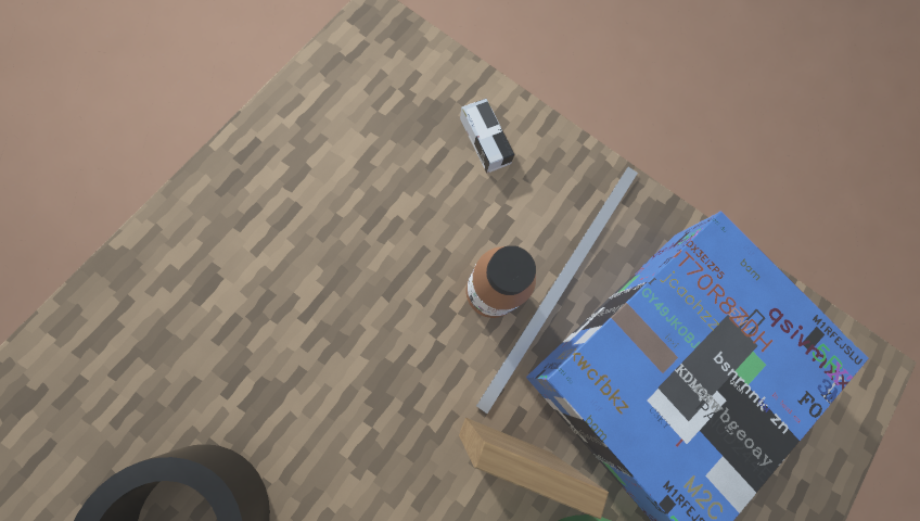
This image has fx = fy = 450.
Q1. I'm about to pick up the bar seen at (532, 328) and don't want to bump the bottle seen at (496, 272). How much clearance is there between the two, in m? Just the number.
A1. 0.017

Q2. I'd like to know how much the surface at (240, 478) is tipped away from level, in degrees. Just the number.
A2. 90

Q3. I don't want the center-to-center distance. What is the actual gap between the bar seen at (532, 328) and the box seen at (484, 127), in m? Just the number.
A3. 0.087

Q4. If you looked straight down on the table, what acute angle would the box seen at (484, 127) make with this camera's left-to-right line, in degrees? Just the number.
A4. 66

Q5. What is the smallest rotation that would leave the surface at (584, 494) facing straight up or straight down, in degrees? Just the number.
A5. 0

